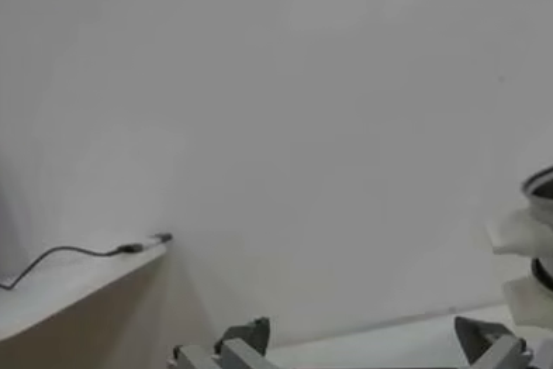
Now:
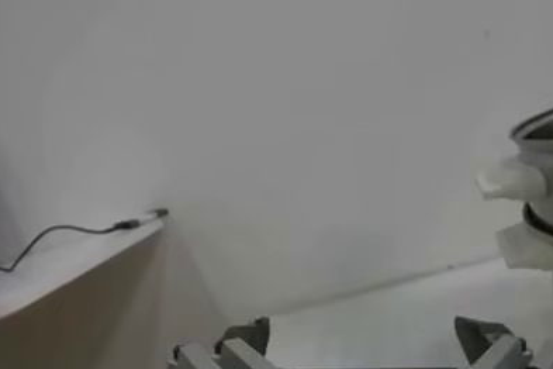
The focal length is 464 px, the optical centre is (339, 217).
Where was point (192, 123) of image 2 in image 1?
[202, 150]
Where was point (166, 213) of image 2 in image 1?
[170, 238]
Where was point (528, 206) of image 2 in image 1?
[537, 261]
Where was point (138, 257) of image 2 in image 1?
[139, 280]
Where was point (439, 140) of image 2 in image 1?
[448, 181]
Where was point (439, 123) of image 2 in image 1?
[449, 165]
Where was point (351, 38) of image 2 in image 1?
[365, 77]
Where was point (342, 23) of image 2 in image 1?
[357, 62]
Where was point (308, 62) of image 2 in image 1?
[322, 98]
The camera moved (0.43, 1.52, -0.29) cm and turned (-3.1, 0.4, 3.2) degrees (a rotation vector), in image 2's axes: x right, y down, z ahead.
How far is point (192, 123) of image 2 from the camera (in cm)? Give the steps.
Match in image 1: (202, 150)
Lens distortion: small
With the camera's turn undone = (202, 150) rotated by (3.1, -0.4, -3.2) degrees = (193, 132)
Disparity in y = 132 - 123 = 9 px, too small to triangulate
Estimated depth ≈ 70.3 cm
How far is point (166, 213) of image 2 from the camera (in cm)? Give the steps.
Match in image 1: (170, 238)
Lens distortion: small
With the camera's turn undone = (170, 238) rotated by (3.1, -0.4, -3.2) degrees = (167, 222)
Disparity in y = 222 - 213 = 9 px, too small to triangulate
Estimated depth ≈ 73.5 cm
